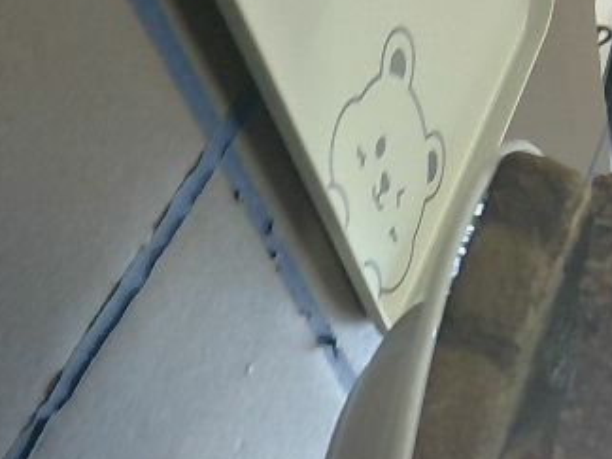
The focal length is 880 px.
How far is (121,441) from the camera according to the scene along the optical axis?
0.28 m

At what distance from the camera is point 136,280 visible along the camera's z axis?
0.886 feet

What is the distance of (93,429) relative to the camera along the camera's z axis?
0.862 ft

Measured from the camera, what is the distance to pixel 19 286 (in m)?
0.23

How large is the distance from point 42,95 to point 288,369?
17.1cm

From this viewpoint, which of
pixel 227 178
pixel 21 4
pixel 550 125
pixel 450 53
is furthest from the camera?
pixel 550 125

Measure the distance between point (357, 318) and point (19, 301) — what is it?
0.668 feet

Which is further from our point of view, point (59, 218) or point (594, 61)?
point (594, 61)

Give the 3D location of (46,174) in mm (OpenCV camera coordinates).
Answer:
(-69, -15, 233)

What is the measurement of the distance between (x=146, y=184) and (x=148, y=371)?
61 mm

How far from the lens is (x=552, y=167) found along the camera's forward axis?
188 mm

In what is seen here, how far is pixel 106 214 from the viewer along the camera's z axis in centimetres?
25.5

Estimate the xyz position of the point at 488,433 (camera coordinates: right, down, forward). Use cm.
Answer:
(3.3, 3.7, 15.9)

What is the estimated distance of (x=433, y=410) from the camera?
0.16m

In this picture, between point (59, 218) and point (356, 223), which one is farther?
point (356, 223)

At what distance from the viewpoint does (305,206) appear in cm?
35.0

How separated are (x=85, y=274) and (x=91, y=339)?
20mm

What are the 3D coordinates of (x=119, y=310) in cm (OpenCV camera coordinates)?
(-5.6, 2.5, 26.5)

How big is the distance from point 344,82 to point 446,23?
10.6 cm

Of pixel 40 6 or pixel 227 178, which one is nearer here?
pixel 40 6

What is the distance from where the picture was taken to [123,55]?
0.25 metres

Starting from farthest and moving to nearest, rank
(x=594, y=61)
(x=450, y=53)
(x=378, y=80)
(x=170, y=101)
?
(x=594, y=61) > (x=450, y=53) > (x=378, y=80) > (x=170, y=101)

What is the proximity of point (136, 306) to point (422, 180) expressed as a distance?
211mm
